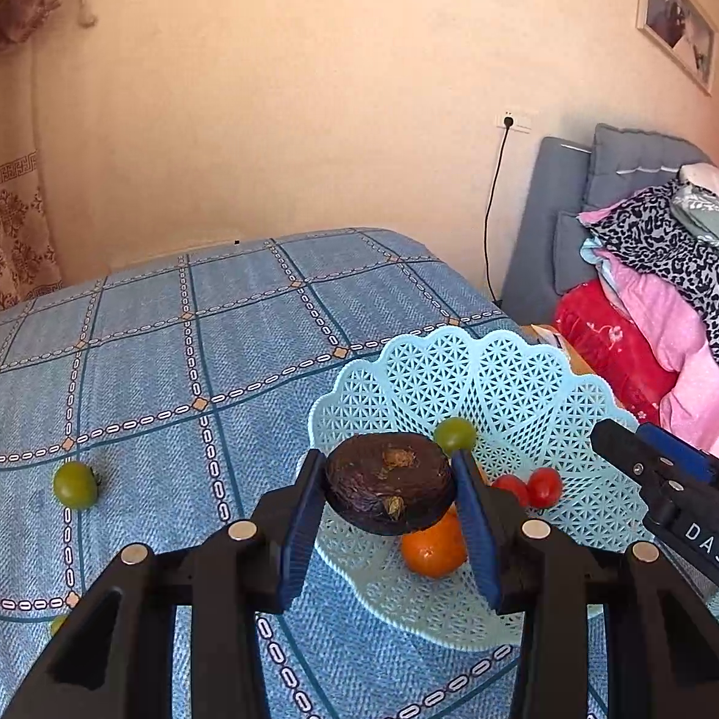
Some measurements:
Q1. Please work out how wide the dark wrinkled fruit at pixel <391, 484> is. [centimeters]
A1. 3.7 cm

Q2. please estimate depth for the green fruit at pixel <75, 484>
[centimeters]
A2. 17.6 cm

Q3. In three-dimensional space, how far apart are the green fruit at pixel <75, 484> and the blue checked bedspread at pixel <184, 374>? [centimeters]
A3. 14.0 cm

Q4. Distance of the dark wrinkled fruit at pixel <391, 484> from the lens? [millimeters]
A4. 103 mm

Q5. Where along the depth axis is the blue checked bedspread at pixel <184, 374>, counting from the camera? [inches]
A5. 11.5 in

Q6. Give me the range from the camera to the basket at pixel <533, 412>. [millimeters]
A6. 270 mm

